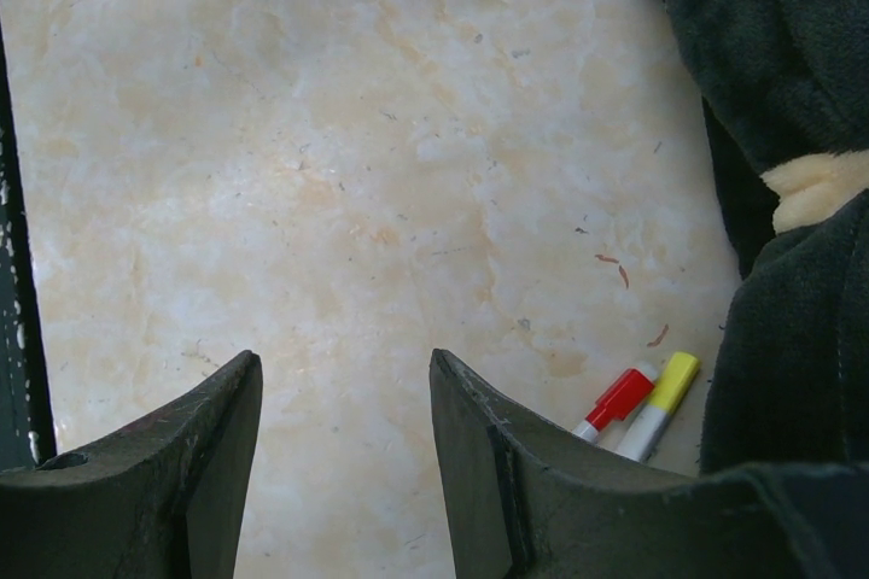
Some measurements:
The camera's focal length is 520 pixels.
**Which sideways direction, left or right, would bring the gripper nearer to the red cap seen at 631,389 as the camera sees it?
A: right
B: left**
A

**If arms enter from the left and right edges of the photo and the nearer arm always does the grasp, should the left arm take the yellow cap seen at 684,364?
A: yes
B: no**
B

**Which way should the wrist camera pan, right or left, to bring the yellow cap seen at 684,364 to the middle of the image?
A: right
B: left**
A

